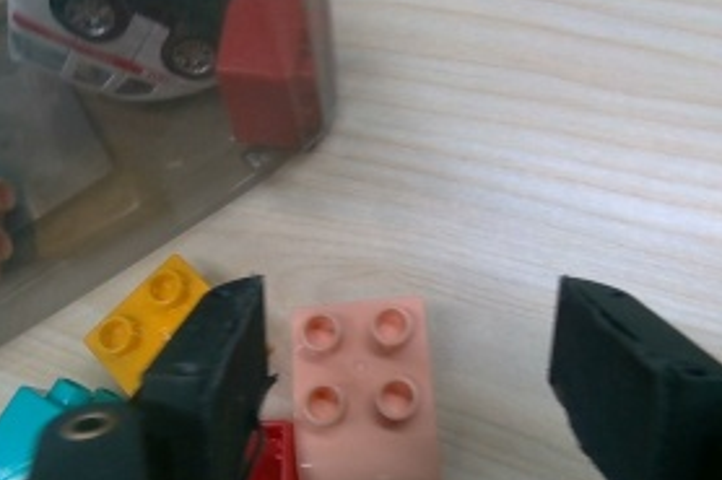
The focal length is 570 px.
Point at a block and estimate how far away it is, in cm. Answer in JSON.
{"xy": [362, 387], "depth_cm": 12.7}
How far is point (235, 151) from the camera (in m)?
0.153
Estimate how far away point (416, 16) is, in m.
0.184
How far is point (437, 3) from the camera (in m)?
0.185
